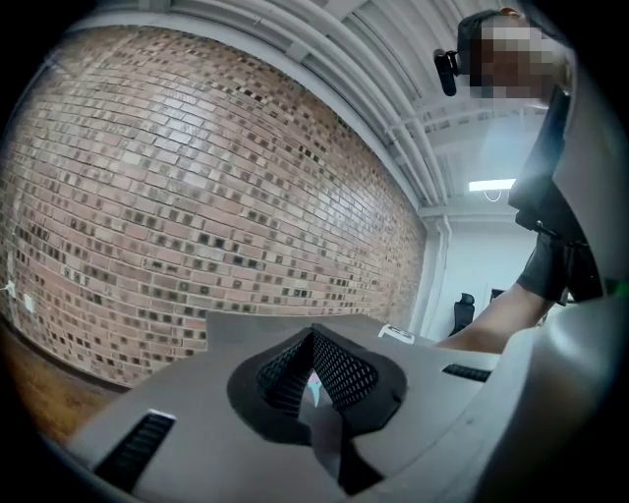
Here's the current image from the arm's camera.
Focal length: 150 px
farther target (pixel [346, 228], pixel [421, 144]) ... pixel [421, 144]
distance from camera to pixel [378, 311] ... 1.64 m
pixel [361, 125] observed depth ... 1.26 m
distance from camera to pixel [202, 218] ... 0.60 m
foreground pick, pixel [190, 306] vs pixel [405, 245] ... pixel [190, 306]
